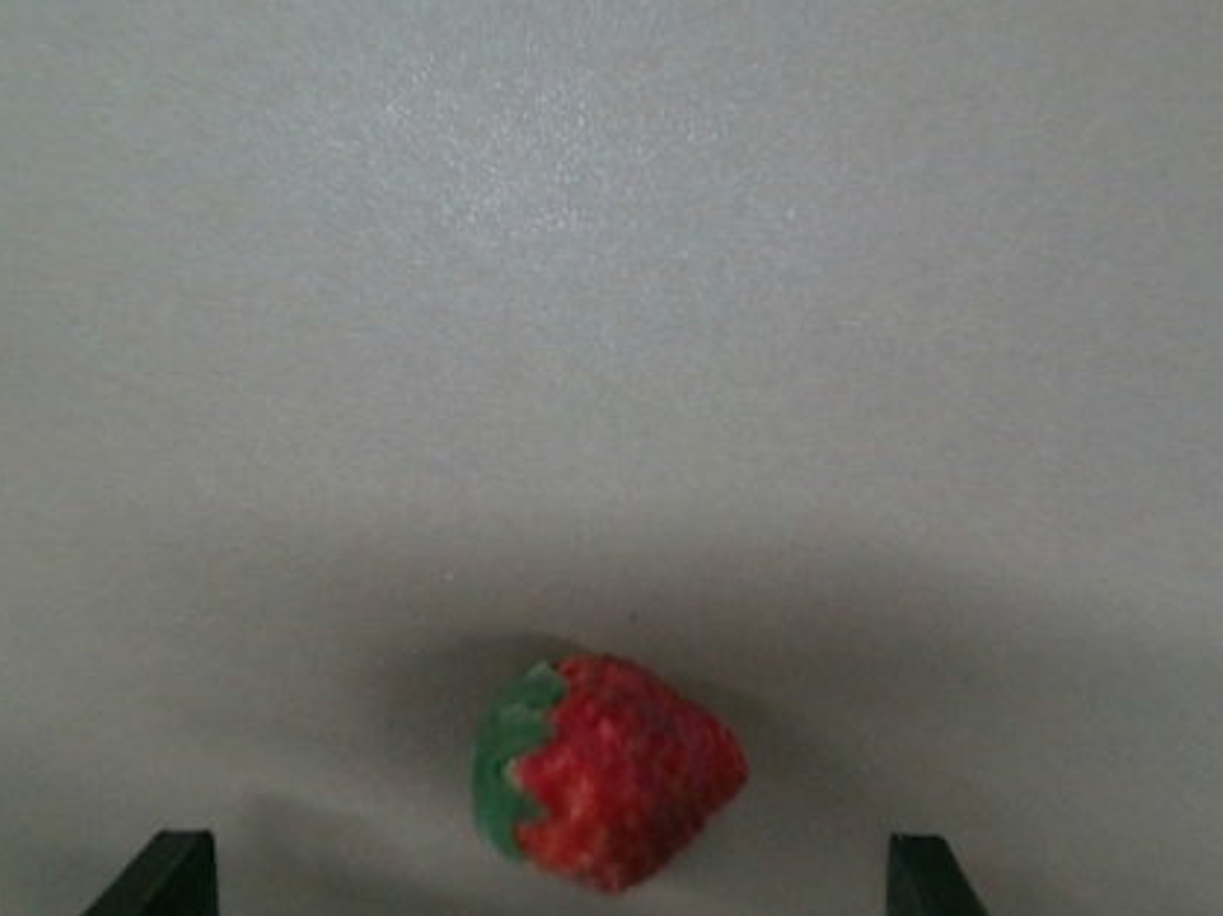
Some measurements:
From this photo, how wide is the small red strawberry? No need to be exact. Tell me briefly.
Something like 3 centimetres.
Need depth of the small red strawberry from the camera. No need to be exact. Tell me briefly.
15 centimetres, roughly.
